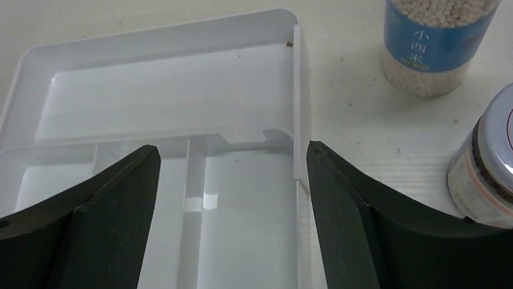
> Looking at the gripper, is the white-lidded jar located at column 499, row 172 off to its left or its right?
right
